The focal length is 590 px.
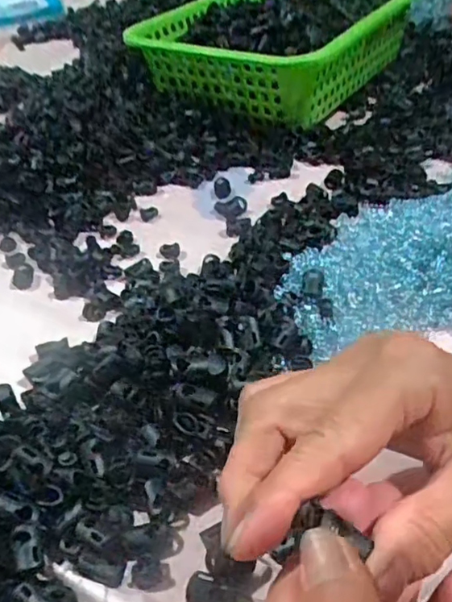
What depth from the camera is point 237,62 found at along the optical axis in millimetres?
533

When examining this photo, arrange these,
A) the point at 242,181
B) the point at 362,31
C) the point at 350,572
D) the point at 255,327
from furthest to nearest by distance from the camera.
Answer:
1. the point at 362,31
2. the point at 242,181
3. the point at 255,327
4. the point at 350,572

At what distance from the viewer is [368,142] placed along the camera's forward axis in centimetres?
54.7

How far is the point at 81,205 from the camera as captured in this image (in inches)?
20.14

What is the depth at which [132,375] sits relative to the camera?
0.315 m

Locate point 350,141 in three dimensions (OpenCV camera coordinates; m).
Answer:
(0.113, -0.142, 0.550)

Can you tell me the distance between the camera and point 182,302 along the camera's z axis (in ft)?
1.147

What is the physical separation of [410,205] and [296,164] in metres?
0.133

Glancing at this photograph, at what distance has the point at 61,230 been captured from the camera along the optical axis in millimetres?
489

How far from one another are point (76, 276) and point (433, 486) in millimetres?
309

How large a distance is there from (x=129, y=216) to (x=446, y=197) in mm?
252

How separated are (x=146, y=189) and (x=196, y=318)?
242mm

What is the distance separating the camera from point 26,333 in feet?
1.301

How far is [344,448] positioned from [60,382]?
0.625ft

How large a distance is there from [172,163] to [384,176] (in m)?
0.187

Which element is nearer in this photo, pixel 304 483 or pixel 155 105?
pixel 304 483

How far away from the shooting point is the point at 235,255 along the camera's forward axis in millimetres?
416

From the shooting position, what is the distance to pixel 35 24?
945 mm

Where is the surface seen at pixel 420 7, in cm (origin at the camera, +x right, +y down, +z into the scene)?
(24.3, -35.9, 77.1)

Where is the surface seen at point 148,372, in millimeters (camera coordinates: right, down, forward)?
(-40, 38, 312)

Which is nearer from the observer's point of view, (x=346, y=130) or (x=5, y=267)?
(x=5, y=267)

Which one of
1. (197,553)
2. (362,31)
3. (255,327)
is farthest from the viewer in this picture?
(362,31)
